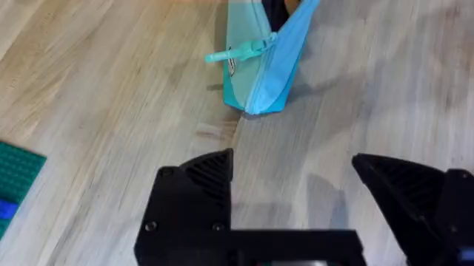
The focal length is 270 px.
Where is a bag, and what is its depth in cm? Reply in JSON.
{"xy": [267, 32], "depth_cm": 26.5}
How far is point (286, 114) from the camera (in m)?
0.34
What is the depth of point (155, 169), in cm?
31.5
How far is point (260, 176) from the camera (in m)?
0.32
